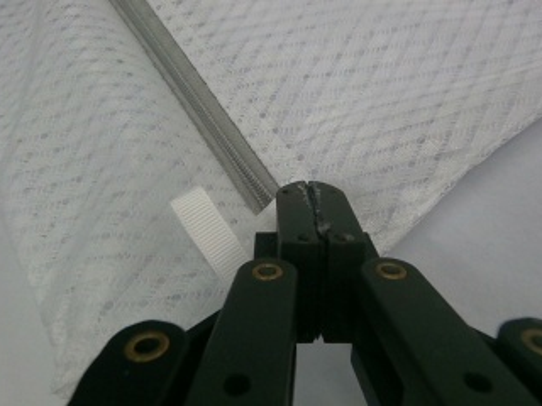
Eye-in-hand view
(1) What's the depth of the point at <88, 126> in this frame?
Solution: roughly 5.2 inches
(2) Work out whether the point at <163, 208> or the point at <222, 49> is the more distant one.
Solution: the point at <222, 49>
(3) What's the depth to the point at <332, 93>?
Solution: roughly 4.7 inches
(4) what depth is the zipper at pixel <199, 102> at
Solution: roughly 5.2 inches
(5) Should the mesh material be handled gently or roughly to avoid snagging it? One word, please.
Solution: Gently
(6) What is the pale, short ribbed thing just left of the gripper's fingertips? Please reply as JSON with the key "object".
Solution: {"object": "white fabric tab"}
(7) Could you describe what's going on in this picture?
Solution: A black robot gripper with brass-coloured rings at its joints reaches in from the bottom, its fingers closed together. Beneath it, a white mesh fabric item with a grey zipper lies on a plain, pale surface.
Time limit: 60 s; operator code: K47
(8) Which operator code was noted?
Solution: The code is K47.
